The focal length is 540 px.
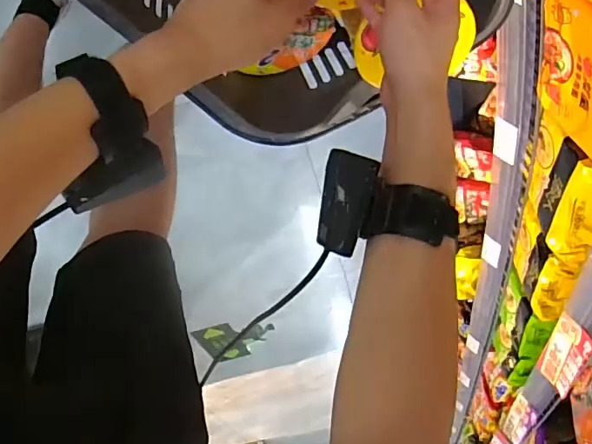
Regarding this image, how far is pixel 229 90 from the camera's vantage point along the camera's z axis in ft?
2.21

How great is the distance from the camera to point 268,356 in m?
2.23

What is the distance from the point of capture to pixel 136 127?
0.977 ft

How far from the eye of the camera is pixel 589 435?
2.348ft

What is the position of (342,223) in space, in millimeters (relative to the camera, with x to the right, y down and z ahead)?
(32, 0, 362)

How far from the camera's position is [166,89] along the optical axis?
12.00 inches

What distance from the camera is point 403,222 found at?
1.183 ft

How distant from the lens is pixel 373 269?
373 millimetres

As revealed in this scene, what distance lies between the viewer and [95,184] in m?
0.32

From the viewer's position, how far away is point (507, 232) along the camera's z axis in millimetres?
975
